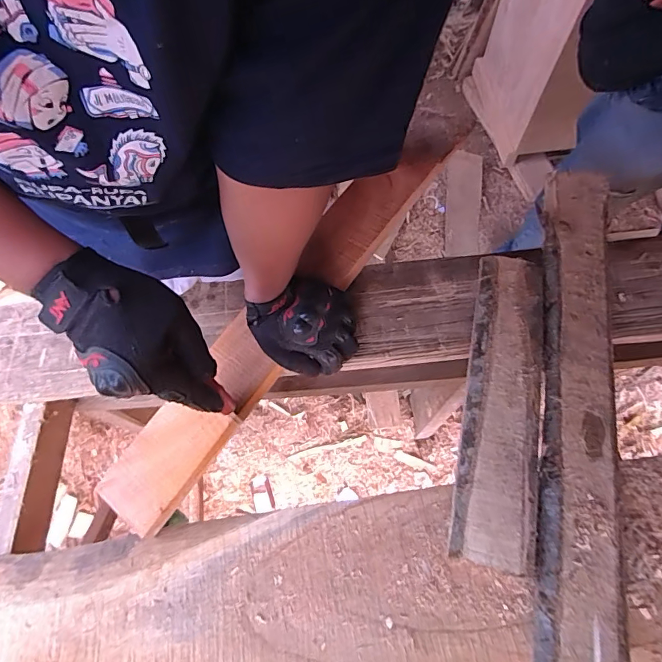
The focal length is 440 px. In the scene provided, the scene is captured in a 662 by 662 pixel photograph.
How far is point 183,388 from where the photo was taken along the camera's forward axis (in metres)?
0.370

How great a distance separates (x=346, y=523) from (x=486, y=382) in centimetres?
23.9

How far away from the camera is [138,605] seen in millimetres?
503

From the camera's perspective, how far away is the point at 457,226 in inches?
55.50

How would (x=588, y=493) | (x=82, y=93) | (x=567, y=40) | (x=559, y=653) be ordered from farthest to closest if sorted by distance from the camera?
1. (x=567, y=40)
2. (x=588, y=493)
3. (x=559, y=653)
4. (x=82, y=93)

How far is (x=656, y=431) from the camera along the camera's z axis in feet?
3.754

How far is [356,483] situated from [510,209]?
3.206 ft

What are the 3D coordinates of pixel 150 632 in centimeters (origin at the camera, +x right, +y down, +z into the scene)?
(-19.9, 32.6, 49.5)

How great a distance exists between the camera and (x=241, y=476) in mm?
1248

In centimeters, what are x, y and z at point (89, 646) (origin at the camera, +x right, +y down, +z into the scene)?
(-26.5, 34.2, 49.3)

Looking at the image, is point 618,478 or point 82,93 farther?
point 618,478

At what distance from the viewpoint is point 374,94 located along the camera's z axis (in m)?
0.252

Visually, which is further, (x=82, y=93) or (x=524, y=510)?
(x=524, y=510)

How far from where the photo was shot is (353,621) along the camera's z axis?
1.613 feet

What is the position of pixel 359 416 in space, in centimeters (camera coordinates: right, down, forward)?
(7.6, 23.2, 124.5)

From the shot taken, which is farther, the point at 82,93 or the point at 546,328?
the point at 546,328

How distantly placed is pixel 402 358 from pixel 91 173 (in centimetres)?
45.4

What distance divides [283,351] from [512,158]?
121.4 cm

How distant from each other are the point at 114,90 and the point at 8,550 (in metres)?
0.604

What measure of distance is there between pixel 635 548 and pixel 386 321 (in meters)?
0.368

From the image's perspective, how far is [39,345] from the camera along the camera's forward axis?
620mm

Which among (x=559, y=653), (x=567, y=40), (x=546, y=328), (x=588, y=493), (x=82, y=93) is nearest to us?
(x=82, y=93)

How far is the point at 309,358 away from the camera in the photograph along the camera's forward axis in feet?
1.864
